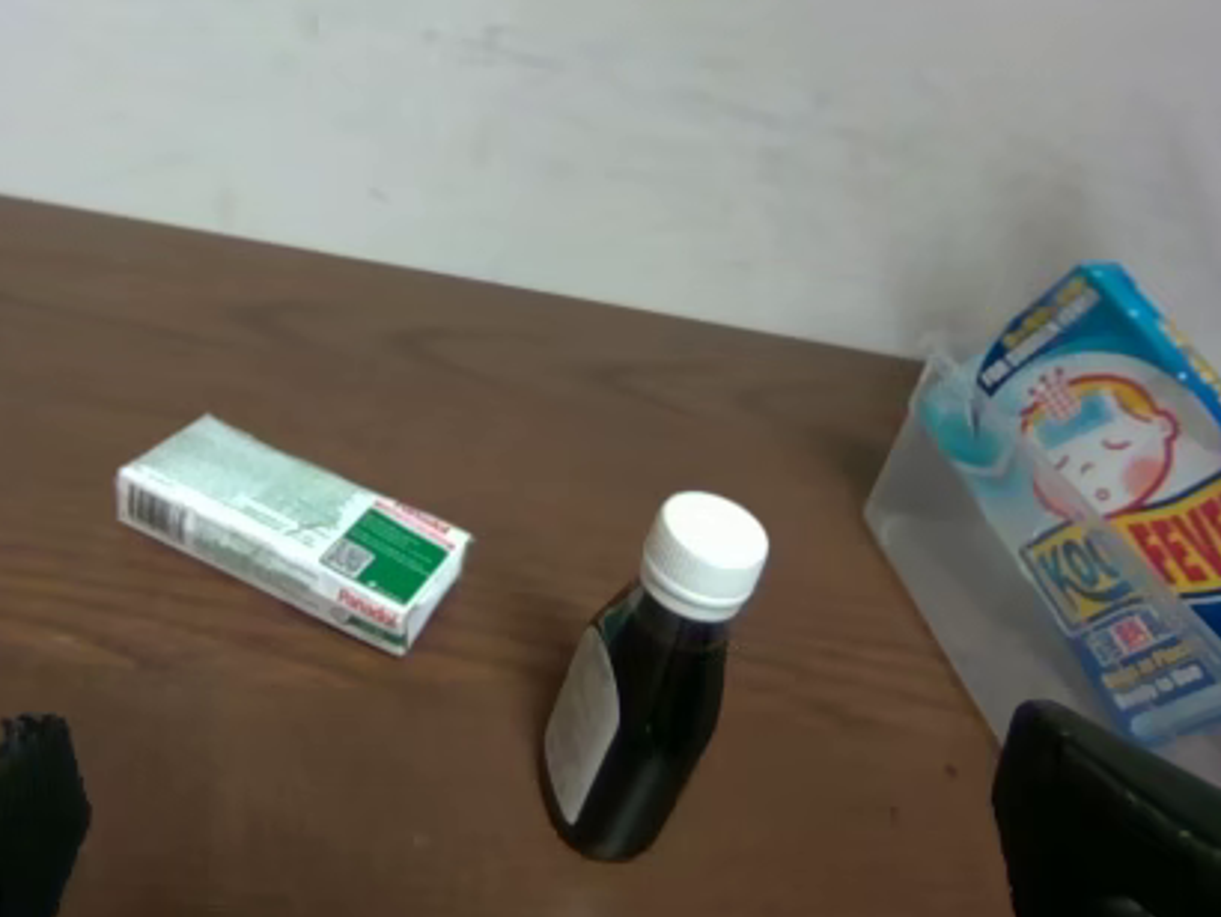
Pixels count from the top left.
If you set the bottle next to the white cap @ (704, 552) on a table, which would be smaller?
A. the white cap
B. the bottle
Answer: A. the white cap
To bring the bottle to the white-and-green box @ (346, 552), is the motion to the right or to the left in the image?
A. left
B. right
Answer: A. left
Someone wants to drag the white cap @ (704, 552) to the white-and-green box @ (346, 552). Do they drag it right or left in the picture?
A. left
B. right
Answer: A. left
